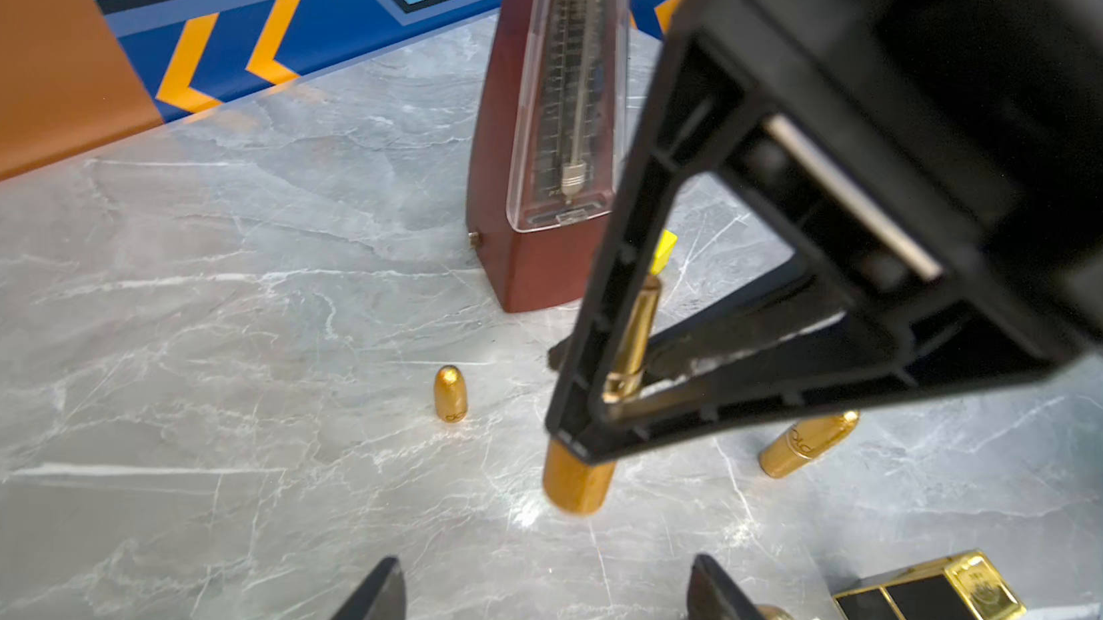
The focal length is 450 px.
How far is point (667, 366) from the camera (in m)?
0.115
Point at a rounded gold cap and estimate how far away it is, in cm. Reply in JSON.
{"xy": [577, 485], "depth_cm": 10.9}
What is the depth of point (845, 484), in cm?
27.8
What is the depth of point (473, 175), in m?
0.325
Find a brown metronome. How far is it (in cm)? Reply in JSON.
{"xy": [551, 115], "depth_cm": 24.4}
